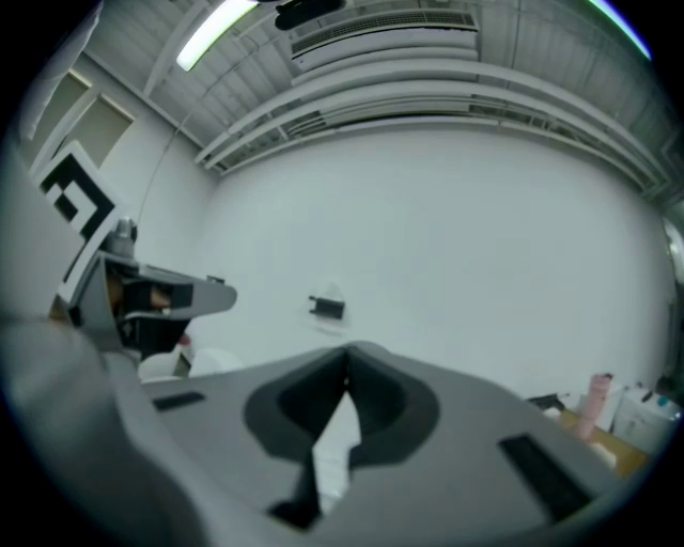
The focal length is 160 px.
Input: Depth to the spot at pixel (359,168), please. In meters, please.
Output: I'd say 1.048 meters.
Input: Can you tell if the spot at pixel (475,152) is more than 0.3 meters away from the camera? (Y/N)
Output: Y
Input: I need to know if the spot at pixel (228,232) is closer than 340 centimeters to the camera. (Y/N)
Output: Y
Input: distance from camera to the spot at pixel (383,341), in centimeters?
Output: It's 70.2 centimeters away.
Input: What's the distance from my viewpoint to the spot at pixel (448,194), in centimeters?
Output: Looks like 78.1 centimeters.
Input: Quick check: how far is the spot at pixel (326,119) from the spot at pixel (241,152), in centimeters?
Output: They're about 167.7 centimeters apart.
